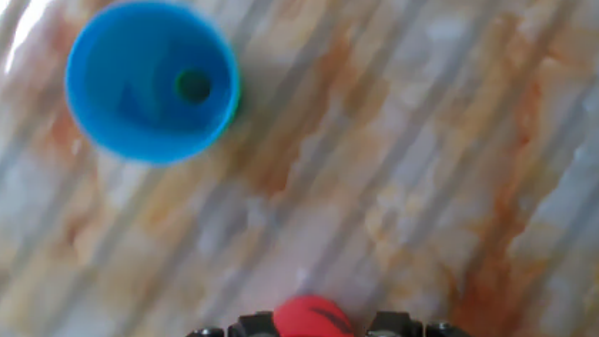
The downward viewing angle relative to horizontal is 84°.
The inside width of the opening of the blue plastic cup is 7 cm.
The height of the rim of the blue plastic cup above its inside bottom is 9 cm.
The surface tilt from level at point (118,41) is 81°.
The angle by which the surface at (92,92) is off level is 83°.
